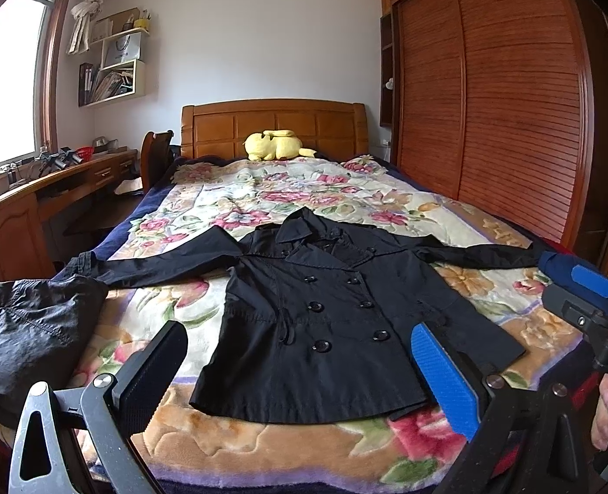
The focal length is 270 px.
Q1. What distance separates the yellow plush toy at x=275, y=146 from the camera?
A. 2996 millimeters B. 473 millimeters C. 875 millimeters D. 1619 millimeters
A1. D

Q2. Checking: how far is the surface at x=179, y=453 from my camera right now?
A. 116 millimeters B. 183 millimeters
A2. B

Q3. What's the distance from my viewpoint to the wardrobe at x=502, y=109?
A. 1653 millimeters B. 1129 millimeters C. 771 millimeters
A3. C

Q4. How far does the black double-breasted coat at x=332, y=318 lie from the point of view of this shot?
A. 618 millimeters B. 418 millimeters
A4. B

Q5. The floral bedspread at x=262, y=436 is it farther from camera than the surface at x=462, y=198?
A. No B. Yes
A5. A

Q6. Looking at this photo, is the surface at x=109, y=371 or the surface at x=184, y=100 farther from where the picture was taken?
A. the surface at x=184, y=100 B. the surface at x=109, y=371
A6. A

